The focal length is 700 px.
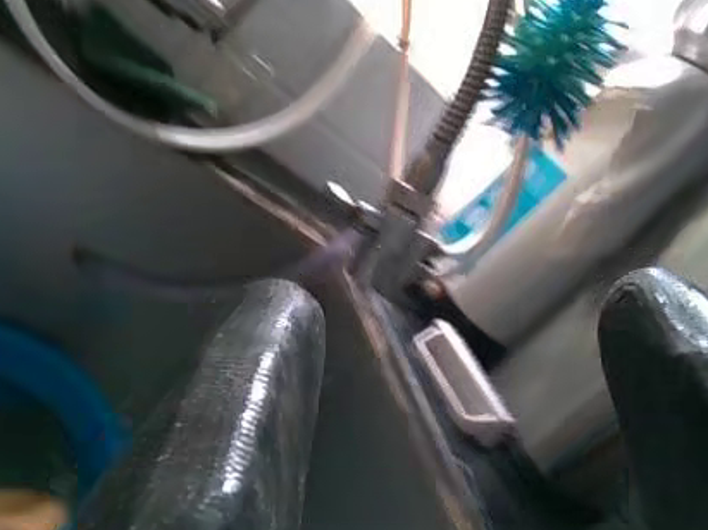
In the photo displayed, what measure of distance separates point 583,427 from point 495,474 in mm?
66

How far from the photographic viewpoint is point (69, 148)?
40.2 cm

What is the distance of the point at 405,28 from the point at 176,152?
0.155 metres

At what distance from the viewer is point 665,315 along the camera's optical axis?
7.9 cm

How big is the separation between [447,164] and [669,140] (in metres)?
0.192

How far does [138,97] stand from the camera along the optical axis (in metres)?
0.392

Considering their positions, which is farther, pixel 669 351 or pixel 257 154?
pixel 257 154

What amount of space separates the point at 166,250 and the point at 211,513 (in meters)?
0.416

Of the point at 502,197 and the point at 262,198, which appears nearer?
the point at 502,197

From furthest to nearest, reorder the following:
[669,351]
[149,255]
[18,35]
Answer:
[149,255] > [18,35] > [669,351]

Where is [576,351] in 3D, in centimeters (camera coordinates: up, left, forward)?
(-5.5, -14.0, 42.0)

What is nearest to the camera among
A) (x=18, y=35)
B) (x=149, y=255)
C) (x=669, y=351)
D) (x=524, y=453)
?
(x=669, y=351)

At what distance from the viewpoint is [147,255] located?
0.456 m

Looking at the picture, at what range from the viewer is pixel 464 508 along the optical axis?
0.332 m

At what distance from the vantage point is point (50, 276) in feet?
1.455

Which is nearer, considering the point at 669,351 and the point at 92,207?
the point at 669,351

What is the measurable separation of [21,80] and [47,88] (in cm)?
1.2

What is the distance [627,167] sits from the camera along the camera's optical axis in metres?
0.426

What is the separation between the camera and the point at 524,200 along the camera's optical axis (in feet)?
1.539

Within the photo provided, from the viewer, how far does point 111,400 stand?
511mm

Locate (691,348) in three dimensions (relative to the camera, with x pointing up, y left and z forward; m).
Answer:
(-0.009, -0.036, 0.070)

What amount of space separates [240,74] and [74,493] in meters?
0.274

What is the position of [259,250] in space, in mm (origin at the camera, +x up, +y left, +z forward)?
(10, 64, 476)
